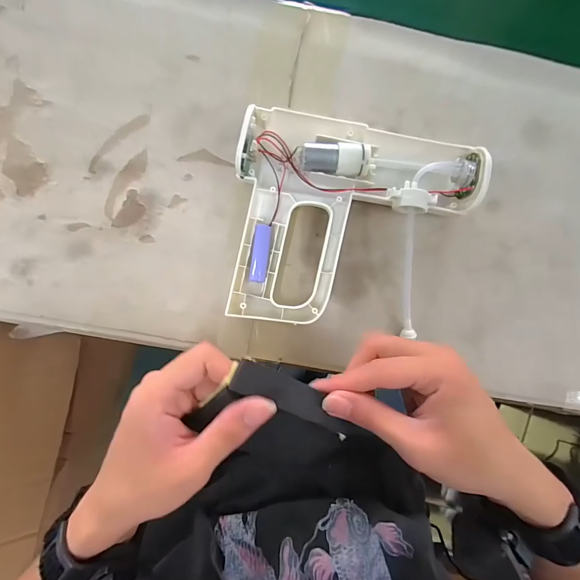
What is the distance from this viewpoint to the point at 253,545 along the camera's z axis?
1.070ft

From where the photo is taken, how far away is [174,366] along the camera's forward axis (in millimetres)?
200

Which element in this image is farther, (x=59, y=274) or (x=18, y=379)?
(x=18, y=379)

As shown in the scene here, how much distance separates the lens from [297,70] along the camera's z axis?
0.31 metres

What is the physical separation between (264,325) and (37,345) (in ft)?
1.04

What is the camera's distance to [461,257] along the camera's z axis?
32.6cm

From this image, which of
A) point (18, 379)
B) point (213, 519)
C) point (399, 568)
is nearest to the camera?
point (399, 568)

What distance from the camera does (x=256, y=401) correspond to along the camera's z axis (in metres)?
0.20

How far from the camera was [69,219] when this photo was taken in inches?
11.77

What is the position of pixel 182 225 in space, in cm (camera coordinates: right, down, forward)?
(-10.0, -6.0, 30.8)

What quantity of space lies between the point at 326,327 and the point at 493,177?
0.22m

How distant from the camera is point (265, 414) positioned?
0.19 m

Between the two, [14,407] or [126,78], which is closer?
[126,78]

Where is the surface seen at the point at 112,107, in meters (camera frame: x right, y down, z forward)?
(-0.162, -0.166, 0.300)

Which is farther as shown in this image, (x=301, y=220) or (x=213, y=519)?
(x=213, y=519)

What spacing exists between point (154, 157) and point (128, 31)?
11.6 centimetres

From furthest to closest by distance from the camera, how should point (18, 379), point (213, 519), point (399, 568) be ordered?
point (18, 379)
point (213, 519)
point (399, 568)

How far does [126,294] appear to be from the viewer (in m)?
0.30

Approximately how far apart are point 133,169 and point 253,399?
24.0 centimetres

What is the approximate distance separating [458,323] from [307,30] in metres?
0.32

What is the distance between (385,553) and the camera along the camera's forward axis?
11.54 inches

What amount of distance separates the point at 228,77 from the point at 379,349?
0.28m

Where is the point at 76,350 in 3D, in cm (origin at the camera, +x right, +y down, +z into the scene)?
(-29.3, 8.4, 45.4)
